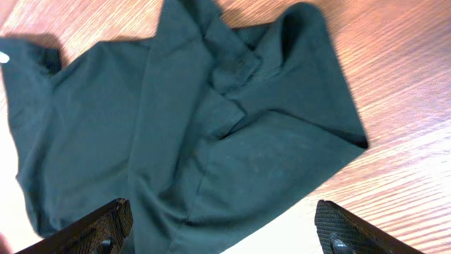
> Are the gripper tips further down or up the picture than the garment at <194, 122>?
Down.
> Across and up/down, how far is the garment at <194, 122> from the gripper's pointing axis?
Left by 0.039 m, down by 0.051 m.
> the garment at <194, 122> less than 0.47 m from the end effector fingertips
Yes.
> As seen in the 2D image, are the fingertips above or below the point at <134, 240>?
Above.
